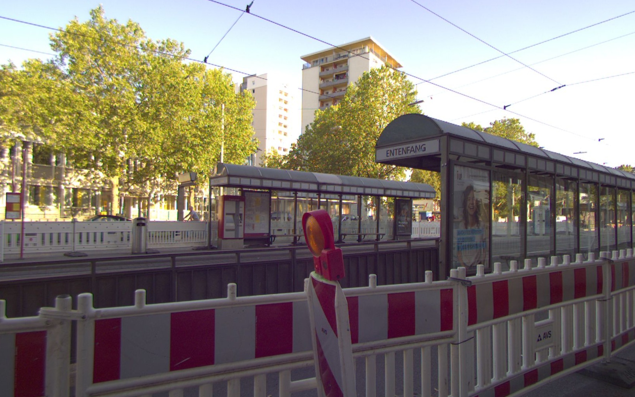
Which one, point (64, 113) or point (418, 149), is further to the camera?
point (64, 113)

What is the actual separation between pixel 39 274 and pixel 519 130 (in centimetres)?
7174

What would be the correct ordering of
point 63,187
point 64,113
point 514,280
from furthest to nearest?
point 63,187, point 64,113, point 514,280

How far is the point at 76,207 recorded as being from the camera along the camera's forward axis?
37.9 metres

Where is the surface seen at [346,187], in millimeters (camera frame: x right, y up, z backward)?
(1261, 465, -16669)

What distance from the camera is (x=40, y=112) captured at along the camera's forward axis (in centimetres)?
2548

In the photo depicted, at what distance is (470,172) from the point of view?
22.5ft

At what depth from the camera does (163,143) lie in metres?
36.6

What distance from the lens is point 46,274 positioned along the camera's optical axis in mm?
8667

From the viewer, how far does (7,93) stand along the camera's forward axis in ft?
81.1

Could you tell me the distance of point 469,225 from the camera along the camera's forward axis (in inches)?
270

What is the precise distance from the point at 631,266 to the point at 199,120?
32666mm

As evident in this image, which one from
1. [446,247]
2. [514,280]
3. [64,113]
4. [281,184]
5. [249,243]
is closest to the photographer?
[446,247]

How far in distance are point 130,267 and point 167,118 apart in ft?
92.1

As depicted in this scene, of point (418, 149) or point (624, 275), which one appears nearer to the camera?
point (624, 275)

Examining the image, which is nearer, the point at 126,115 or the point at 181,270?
the point at 181,270

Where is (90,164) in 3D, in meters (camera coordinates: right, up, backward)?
(-19.56, 2.79, -32.73)

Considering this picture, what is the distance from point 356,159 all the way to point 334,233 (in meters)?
25.2

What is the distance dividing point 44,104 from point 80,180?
532 inches

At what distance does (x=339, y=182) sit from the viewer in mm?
16351

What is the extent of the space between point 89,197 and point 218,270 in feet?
120

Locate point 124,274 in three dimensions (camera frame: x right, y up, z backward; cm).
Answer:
(-445, -169, -872)

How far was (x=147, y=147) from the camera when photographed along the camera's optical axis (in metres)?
32.0
